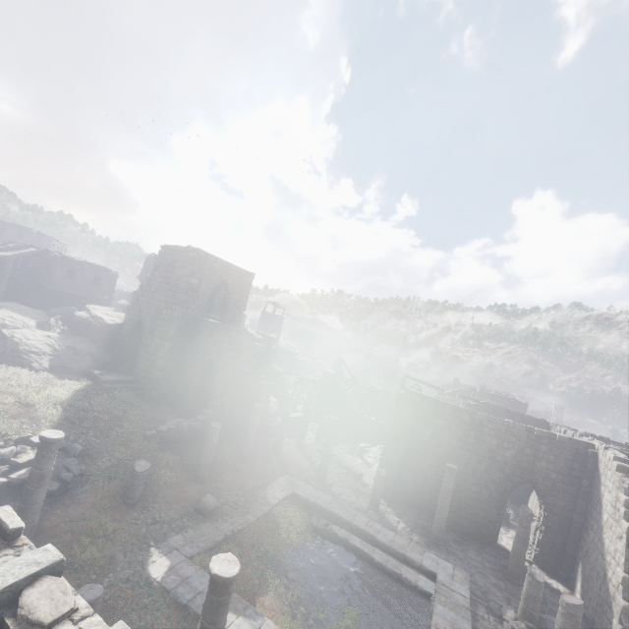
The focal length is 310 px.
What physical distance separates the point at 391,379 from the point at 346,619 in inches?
2496

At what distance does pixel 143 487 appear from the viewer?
1296cm

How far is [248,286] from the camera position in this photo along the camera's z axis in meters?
26.2

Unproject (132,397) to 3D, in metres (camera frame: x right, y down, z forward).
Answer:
(-10.93, 4.98, 18.86)

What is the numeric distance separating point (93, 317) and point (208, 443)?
15761mm

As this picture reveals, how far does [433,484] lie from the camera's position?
63.3ft

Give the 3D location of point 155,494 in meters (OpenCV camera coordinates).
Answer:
(-6.53, 7.42, 12.94)

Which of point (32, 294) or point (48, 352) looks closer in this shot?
point (48, 352)

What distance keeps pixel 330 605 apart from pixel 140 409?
13.7 m

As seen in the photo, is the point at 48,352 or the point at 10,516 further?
the point at 48,352

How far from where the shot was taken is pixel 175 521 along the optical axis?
39.7 feet

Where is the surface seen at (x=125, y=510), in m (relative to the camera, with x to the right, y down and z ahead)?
(-6.99, 7.24, 11.62)

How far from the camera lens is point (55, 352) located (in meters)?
20.5

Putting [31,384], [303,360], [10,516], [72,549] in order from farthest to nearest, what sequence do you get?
[303,360] > [31,384] > [72,549] > [10,516]

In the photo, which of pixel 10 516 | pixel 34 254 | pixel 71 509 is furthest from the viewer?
pixel 34 254

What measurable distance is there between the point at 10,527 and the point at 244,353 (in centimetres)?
1443

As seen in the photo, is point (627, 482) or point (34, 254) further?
point (34, 254)

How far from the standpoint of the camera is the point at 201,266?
21.9 m

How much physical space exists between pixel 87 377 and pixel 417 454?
21.9m

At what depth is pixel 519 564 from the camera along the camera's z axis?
14.5m

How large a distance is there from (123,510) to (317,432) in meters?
17.9

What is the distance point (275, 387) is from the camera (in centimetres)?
3597

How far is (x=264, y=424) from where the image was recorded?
24.0 m
